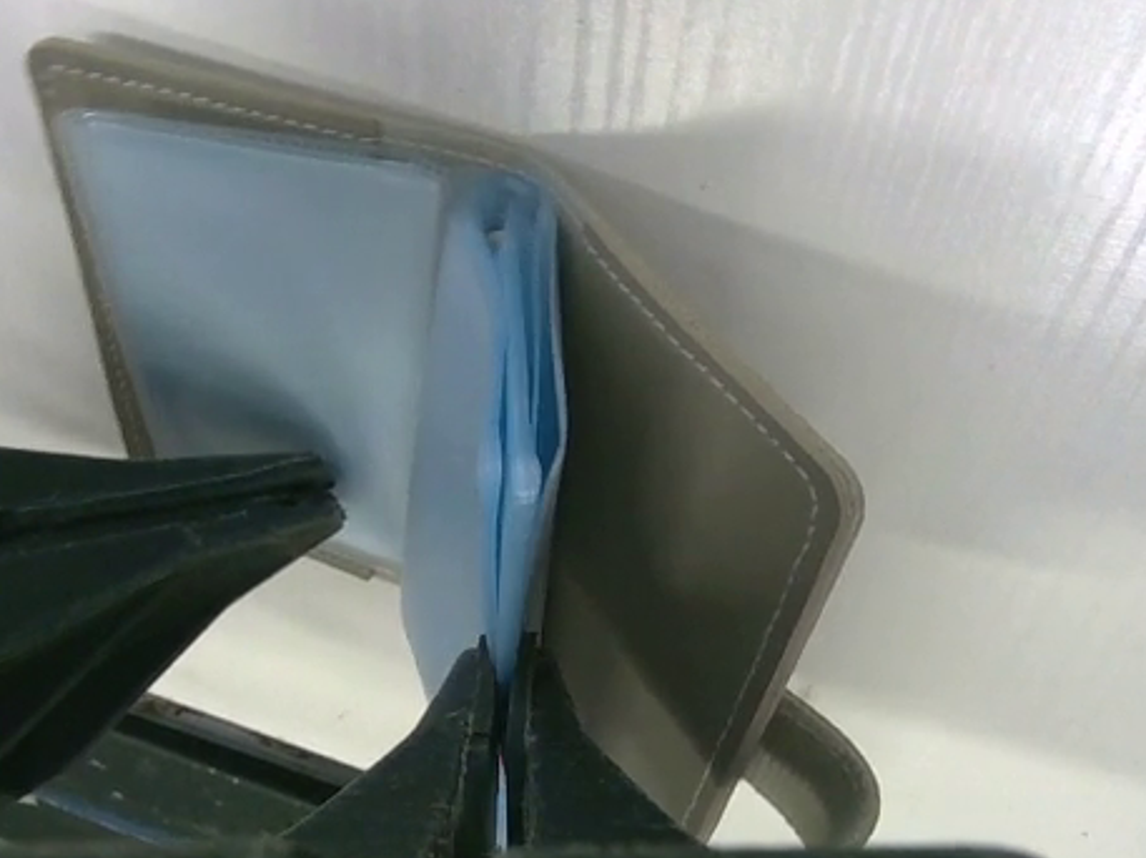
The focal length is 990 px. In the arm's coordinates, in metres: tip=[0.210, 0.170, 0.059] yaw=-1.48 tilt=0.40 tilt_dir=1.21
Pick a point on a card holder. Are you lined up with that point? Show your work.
Card holder: pixel (685, 560)
Where the gripper would land: (553, 591)
Gap right in the picture ≈ 0.023 m
Gap up in the picture ≈ 0.023 m
Picture right, in the arm's axes = (cos(yaw), sin(yaw)) = (cos(-1.48), sin(-1.48)) = (0.091, -0.996)
Picture up, in the arm's axes = (-sin(yaw), cos(yaw)) = (0.996, 0.091)
Move = gap right × picture right + gap up × picture up = 0.023 × (0.091, -0.996) + 0.023 × (0.996, 0.091) = (0.025, -0.021) m
Target = tip + move = (0.210, 0.170) + (0.025, -0.021) = (0.235, 0.149) m
Length of the move = √(0.025² + (-0.021)²) = 0.033 m
Lined up (within 0.02 m)? 0.033 ≥ 0.02, so no
